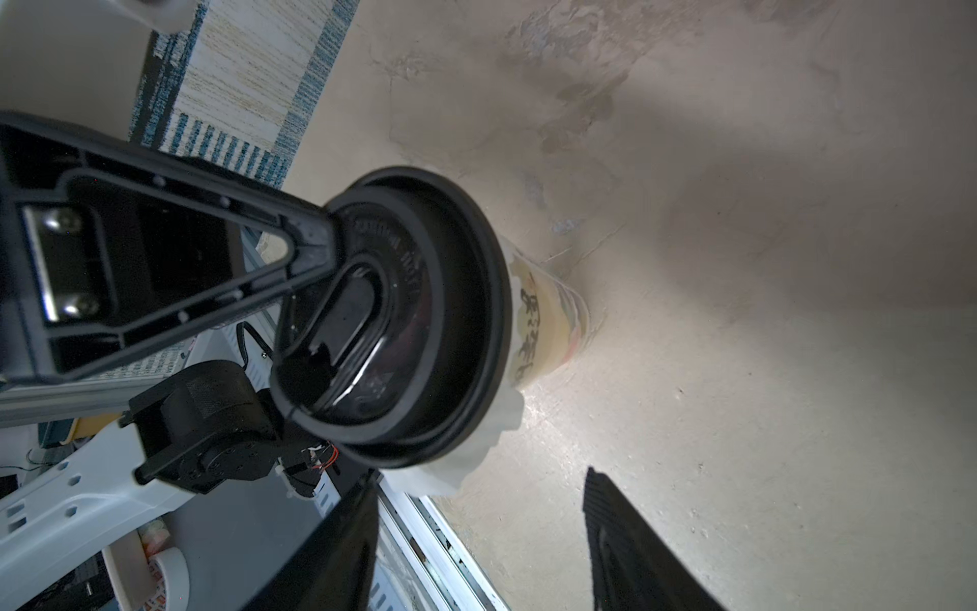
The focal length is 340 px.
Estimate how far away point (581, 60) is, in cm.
27.1
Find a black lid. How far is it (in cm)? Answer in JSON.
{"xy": [392, 357], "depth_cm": 9.7}
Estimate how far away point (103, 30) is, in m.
0.11
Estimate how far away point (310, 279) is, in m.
0.11
